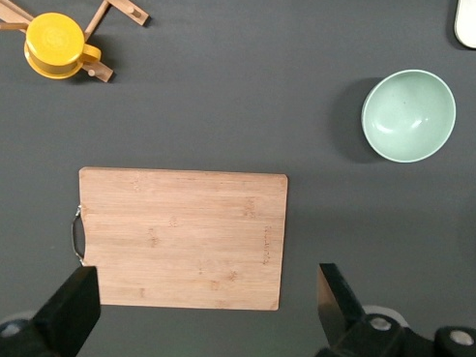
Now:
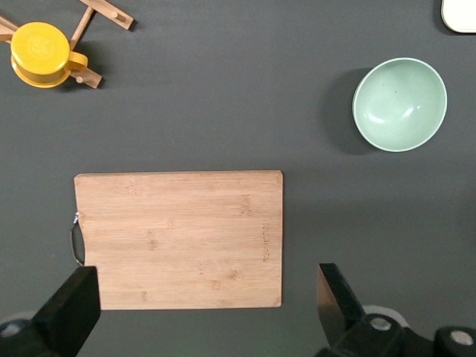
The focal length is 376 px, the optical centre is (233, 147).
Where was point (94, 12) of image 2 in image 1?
[109, 5]
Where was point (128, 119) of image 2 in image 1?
[136, 115]
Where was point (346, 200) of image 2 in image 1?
[349, 208]
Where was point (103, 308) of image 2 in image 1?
[101, 304]
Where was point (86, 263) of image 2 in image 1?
[86, 257]
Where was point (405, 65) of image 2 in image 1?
[416, 77]
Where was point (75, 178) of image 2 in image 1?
[80, 171]
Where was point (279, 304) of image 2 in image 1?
[276, 307]
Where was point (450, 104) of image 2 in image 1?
[458, 118]
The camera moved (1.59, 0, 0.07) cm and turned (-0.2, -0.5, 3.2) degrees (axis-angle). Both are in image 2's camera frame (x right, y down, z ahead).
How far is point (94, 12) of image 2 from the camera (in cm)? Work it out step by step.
Match in image 1: (109, 5)
Lens distortion: small
With the camera's turn undone = (109, 5) rotated by (0.2, 0.5, -3.2) degrees = (105, 11)
Disparity in x = 105 - 94 = 11 px
Pixels from centre = 105 - 233 = -128 px
Depth = (focal length × move right - pixels from centre × move ahead) / disparity = (376 × 1.59 - (-128) × 0.07) / 11 = (597.84 - (-8.96)) / 11 = 606.8 / 11 = 55.2 cm
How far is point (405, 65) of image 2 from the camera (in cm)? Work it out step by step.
Match in image 1: (416, 77)
Lens distortion: small
With the camera's turn undone = (416, 77) rotated by (0.2, 0.5, -3.2) degrees = (416, 65)
Disparity in x = 416 - 405 = 11 px
Pixels from centre = 416 - 233 = 183 px
Depth = (focal length × move right - pixels from centre × move ahead) / disparity = (376 × 1.59 - 183 × 0.07) / 11 = (597.84 - 12.81) / 11 = 585.03 / 11 = 53.2 cm
